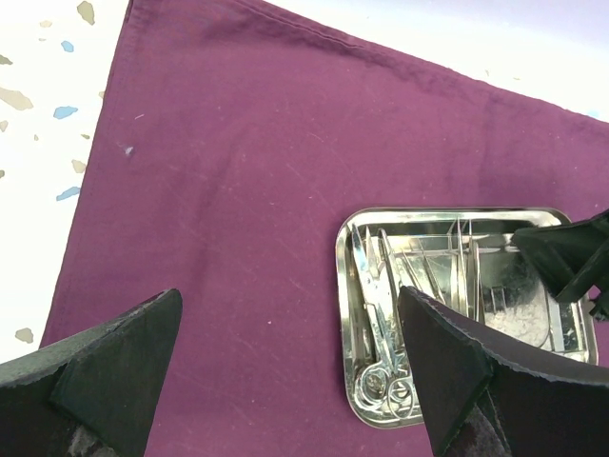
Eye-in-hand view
(1) Compute the norm of the vector from the spot at pixel (68, 48) to the spot at pixel (41, 214).
[1] 6.0 cm
[2] 12.0 cm
[3] 24.0 cm
[4] 3.0 cm
Solution: [2] 12.0 cm
(2) Between the spot at pixel (492, 126) and the spot at pixel (68, 48), which is nearer the lens?
[1] the spot at pixel (492, 126)
[2] the spot at pixel (68, 48)
Solution: [2] the spot at pixel (68, 48)
(3) In terms of depth, which comes first from the camera: the spot at pixel (41, 214) or the spot at pixel (454, 58)?
[1] the spot at pixel (454, 58)
[2] the spot at pixel (41, 214)
Solution: [2] the spot at pixel (41, 214)
(4) What is the distance between the camera and the spot at pixel (390, 16)?
[1] 33.7 cm
[2] 50.0 cm
Solution: [1] 33.7 cm
(5) Depth of the spot at pixel (500, 33) from the viewer?
[1] 37.1 cm
[2] 8.1 cm
[3] 79.5 cm
[4] 17.3 cm
Solution: [1] 37.1 cm
(6) Is the spot at pixel (306, 366) more than 43 cm from where the picture was taken?
[1] No
[2] Yes
Solution: [1] No
